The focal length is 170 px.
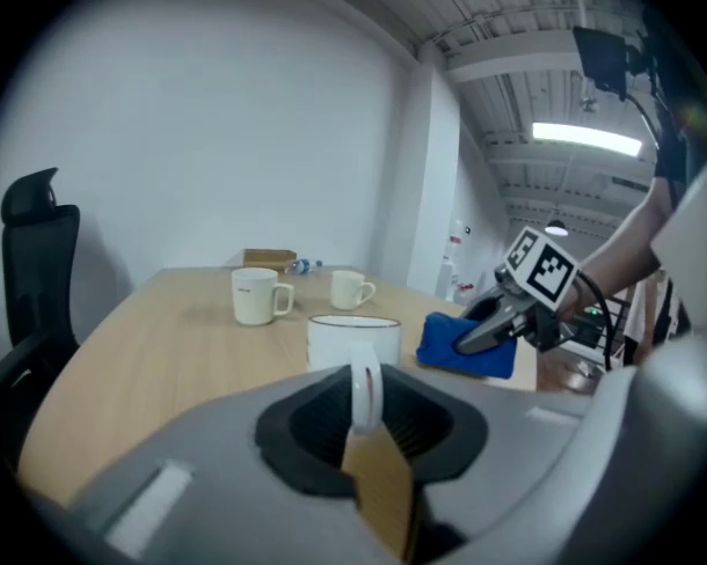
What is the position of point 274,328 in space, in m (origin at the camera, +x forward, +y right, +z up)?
(0.326, -0.158, -0.091)

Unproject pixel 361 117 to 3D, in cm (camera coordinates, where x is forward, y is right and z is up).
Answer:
(85.3, 4.1, 104.2)

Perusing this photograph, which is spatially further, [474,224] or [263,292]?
[474,224]

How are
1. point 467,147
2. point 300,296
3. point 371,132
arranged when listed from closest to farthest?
point 300,296 → point 371,132 → point 467,147

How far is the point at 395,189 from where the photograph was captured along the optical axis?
1170 millimetres

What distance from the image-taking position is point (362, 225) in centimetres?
110.9

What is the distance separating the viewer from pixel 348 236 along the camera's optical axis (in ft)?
3.512

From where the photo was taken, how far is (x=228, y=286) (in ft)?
1.608

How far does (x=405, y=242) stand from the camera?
45.48 inches

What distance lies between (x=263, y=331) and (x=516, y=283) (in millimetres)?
420

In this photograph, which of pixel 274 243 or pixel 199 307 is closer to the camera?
pixel 199 307

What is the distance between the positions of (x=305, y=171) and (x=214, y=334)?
849mm

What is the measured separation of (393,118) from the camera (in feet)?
3.248

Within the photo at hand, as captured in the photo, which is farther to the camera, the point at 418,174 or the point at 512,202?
the point at 512,202

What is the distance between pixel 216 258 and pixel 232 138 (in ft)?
1.778

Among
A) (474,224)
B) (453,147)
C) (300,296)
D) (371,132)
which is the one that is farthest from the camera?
(474,224)

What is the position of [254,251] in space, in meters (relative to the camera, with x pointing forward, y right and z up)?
(0.696, -0.429, 0.132)

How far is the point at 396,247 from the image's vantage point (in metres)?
1.207

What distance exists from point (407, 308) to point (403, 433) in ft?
1.537

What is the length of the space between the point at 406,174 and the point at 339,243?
0.711 meters

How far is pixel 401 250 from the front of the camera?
1179 millimetres

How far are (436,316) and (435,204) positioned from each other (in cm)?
118.6

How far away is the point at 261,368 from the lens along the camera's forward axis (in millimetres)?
221
